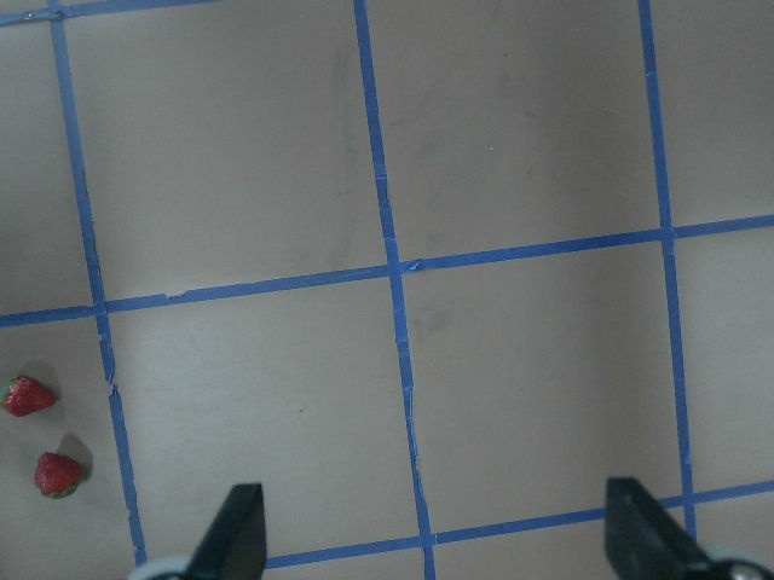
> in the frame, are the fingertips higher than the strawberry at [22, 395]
No.
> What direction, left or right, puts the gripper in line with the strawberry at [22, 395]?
Left, no doubt.
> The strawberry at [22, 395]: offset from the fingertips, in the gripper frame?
Move the gripper 30.3 cm left, 5.3 cm down and 27.1 cm forward.
